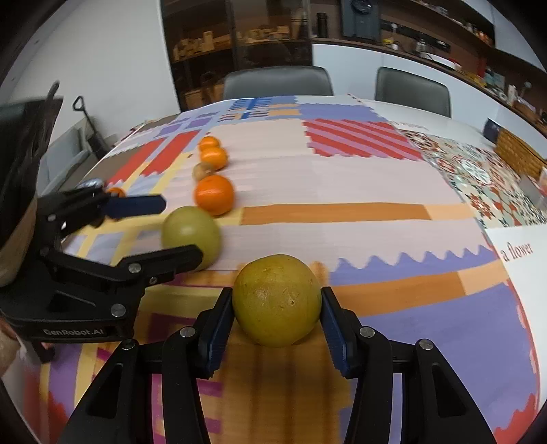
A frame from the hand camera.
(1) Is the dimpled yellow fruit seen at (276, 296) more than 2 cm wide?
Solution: yes
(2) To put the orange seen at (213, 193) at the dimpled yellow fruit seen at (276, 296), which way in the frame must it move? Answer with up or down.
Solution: down
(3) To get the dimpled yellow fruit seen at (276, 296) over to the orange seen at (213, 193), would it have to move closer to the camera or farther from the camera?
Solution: farther
